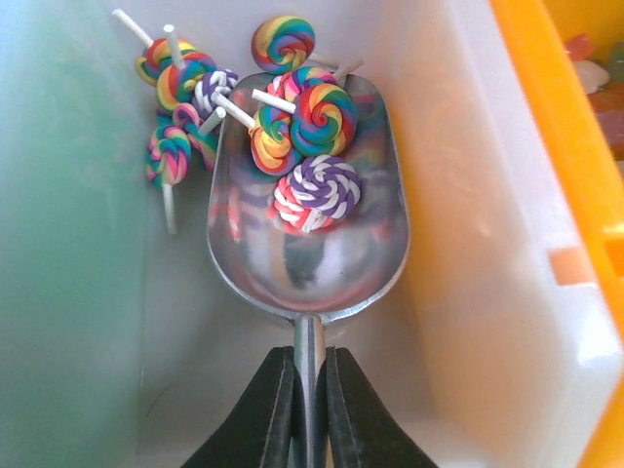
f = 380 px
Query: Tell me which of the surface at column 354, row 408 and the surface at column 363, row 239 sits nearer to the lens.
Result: the surface at column 354, row 408
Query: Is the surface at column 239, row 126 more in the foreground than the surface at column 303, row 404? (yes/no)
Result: no
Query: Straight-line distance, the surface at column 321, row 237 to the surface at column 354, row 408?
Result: 7.6cm
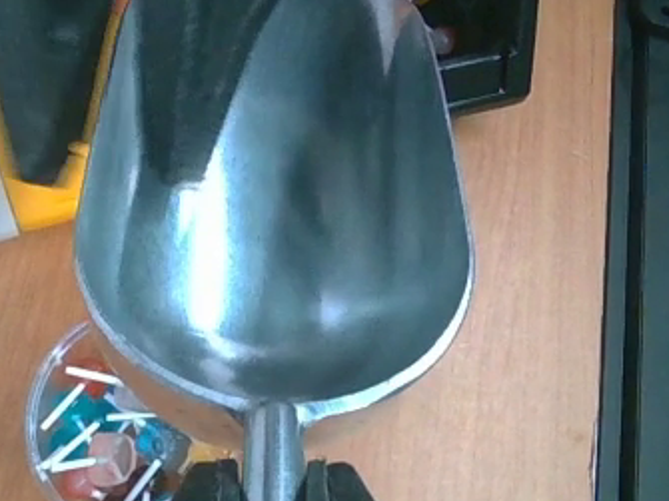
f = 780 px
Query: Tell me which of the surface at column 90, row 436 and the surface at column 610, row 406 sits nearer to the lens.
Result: the surface at column 90, row 436
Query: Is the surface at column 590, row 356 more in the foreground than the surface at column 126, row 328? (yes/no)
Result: no
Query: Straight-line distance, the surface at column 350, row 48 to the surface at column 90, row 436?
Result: 20.8cm
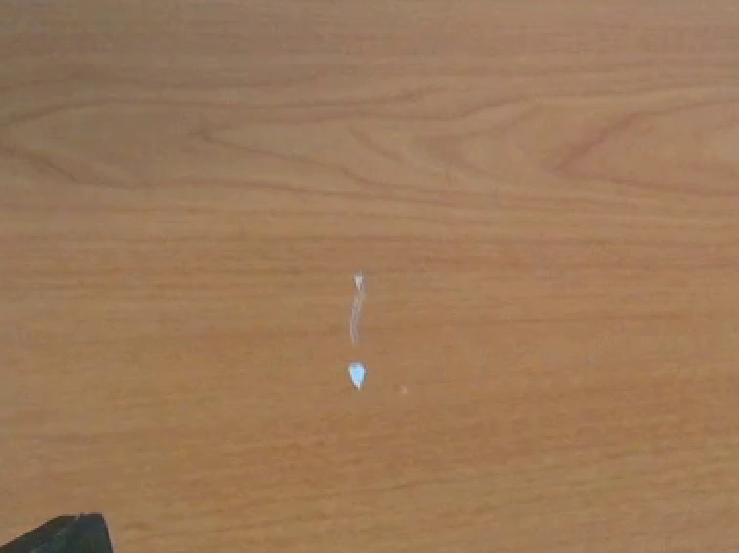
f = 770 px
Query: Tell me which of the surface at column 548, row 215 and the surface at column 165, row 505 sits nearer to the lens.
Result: the surface at column 165, row 505
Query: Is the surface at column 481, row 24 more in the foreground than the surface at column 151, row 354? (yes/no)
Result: no
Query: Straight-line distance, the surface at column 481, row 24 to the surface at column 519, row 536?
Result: 19.8cm
